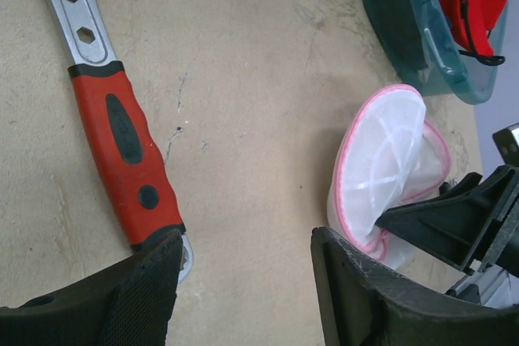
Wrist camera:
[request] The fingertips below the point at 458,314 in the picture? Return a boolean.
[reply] False.
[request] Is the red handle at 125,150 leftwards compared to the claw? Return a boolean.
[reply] true
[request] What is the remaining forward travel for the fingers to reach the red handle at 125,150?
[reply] The red handle at 125,150 is 5.5 centimeters ahead.
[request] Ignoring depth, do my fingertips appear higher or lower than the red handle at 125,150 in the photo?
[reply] In the photo, the fingertips appear lower than the red handle at 125,150.
